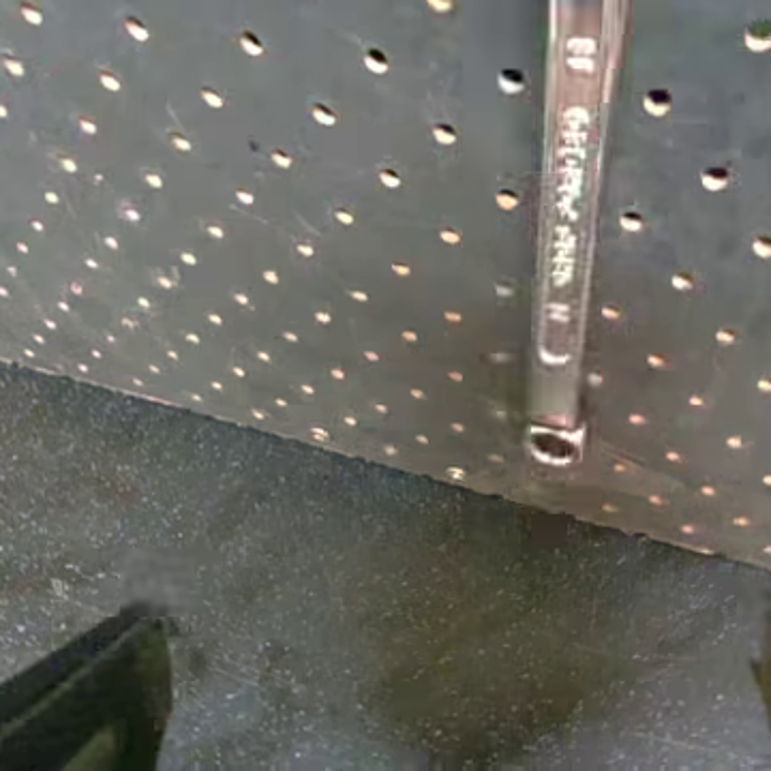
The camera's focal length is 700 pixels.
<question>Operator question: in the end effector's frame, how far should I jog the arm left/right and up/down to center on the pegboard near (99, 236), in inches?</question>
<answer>Move 4.4 inches left and 0.9 inches up.</answer>
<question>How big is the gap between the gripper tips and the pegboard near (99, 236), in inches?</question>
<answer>That's about 6.6 inches.</answer>
